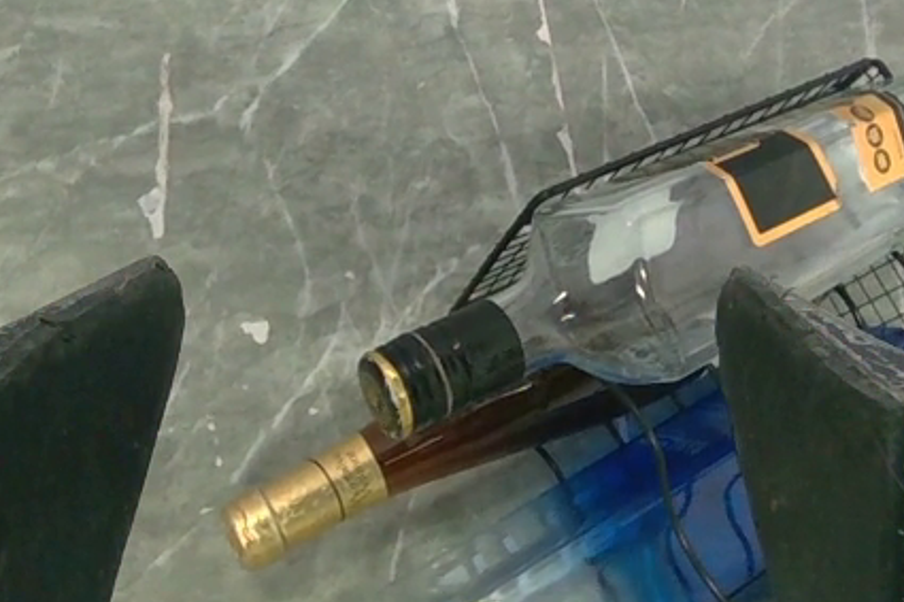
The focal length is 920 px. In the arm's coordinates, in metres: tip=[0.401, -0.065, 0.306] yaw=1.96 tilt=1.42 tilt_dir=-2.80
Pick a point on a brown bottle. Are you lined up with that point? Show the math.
Brown bottle: pixel (369, 469)
Going straight down, the gripper lands at: (274, 518)
Error right in the image ~ 0.034 m
Error up in the image ~ 0.020 m
Image right, in the arm's axes = (cos(yaw), sin(yaw)) = (cos(1.96), sin(1.96)) = (-0.379, 0.925)
Image up, in the arm's axes = (-sin(yaw), cos(yaw)) = (-0.925, -0.379)
Move = error right * image right + error up * image up = 0.034 * (-0.379, 0.925) + 0.020 * (-0.925, -0.379) = (-0.031, 0.024) m
Goal = tip + move = (0.401, -0.065) + (-0.031, 0.024) = (0.370, -0.041) m
Distance to move = sqrt((-0.031)**2 + 0.024**2) = 0.039 m
Lined up (within 0.02 m)? 0.039 >= 0.02, so no
